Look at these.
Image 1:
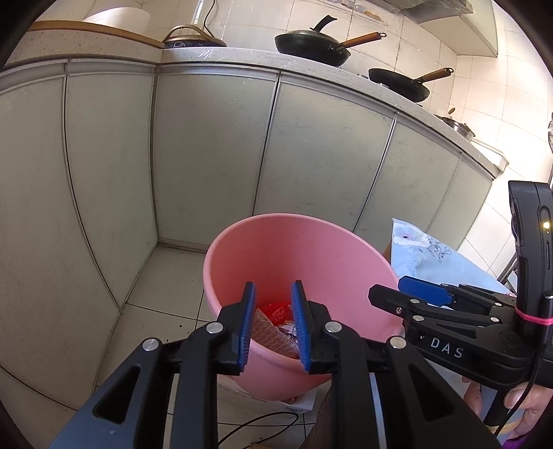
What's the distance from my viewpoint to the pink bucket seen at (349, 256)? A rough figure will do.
The camera is 30 centimetres from the pink bucket seen at (349, 256).

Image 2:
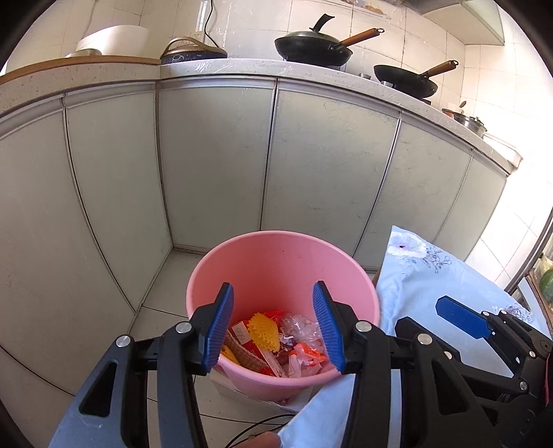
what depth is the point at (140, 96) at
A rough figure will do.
It's 43 centimetres away.

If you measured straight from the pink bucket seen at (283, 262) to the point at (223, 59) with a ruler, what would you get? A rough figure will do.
58 centimetres or so.

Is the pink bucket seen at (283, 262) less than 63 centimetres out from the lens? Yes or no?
Yes.

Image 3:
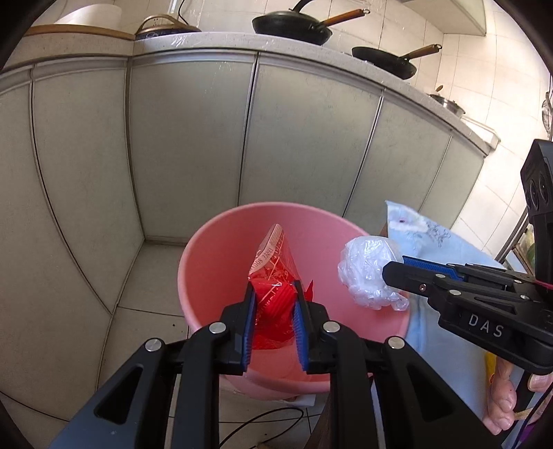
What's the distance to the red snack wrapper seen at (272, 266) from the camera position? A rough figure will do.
13 centimetres or so.

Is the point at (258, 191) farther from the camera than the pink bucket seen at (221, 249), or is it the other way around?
The farther one is the point at (258, 191).

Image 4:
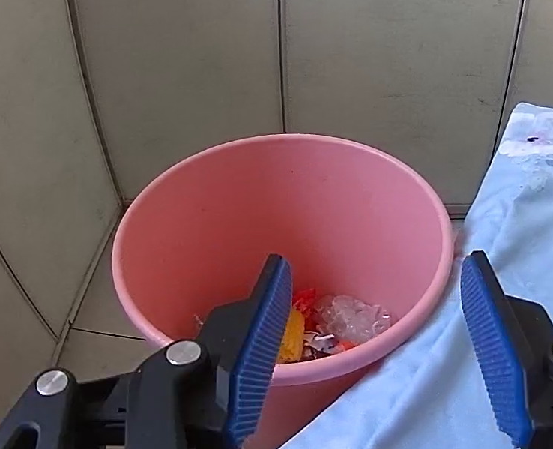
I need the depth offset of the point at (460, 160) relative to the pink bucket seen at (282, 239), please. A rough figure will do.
Around 41 centimetres deeper.

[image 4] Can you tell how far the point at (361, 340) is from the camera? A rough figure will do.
Close to 40 centimetres.

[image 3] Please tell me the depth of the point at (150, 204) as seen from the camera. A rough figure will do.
Around 68 centimetres.

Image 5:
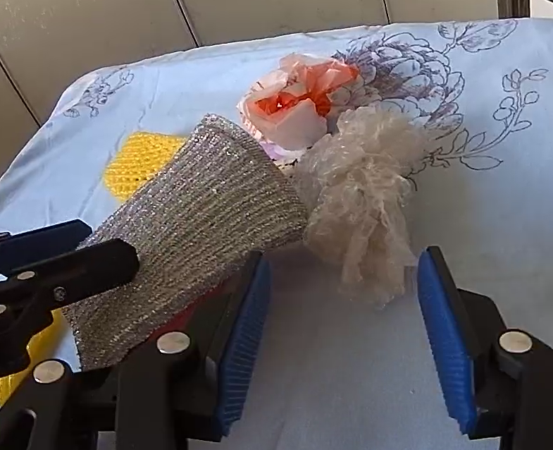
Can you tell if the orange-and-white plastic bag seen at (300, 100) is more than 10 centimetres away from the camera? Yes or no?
Yes.

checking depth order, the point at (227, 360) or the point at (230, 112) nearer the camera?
Pretty sure it's the point at (227, 360).

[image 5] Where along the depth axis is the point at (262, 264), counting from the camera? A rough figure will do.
Approximately 12 centimetres.

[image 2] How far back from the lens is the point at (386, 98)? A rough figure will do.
About 48 centimetres from the camera.

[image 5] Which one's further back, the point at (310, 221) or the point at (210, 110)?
The point at (210, 110) is the farther one.

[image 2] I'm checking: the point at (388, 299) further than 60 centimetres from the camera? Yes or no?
No.

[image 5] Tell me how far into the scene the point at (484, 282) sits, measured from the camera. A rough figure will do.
It's about 17 centimetres away.

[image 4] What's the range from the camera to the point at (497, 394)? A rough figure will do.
Around 8 centimetres.

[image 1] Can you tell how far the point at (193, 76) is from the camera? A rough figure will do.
Looks like 47 centimetres.

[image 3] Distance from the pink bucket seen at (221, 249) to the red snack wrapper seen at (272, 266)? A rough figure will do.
Approximately 12 centimetres.

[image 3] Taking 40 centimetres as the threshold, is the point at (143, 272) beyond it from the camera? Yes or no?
Yes.

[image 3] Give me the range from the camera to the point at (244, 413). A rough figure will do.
That's 39 centimetres.

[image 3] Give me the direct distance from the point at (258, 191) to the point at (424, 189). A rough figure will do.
Looks like 72 centimetres.

